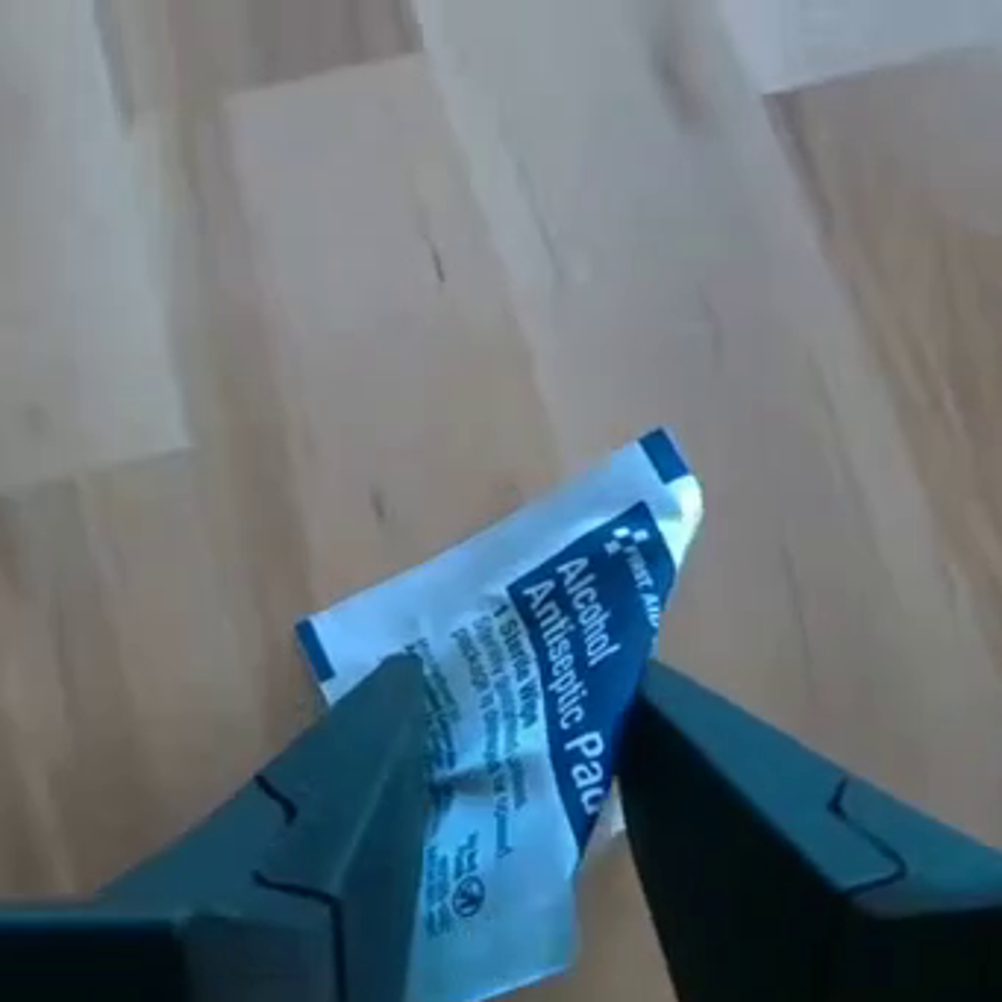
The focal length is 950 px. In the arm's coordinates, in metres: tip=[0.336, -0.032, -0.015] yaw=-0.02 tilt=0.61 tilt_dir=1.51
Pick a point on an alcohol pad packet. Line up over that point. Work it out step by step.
Alcohol pad packet: pixel (509, 683)
Where the gripper would land: (534, 692)
Offset right in the image ≈ -0.004 m
Offset up in the image ≈ 0.000 m
Image right, in the arm's axes = (cos(yaw), sin(yaw)) = (cos(-0.02), sin(-0.02)) = (1.000, -0.020)
Image up, in the arm's axes = (-sin(yaw), cos(yaw)) = (0.020, 1.000)
Move = offset right × image right + offset up × image up = -0.004 × (1.000, -0.020) + 0.000 × (0.020, 1.000) = (-0.004, 0.000) m
New position = tip + move = (0.336, -0.032) + (-0.004, 0.000) = (0.332, -0.032) m
Length of the move = √((-0.004)² + 0.000²) = 0.004 m
Lined up to begin with (within 0.02 m)? 0.004 < 0.02, so yes
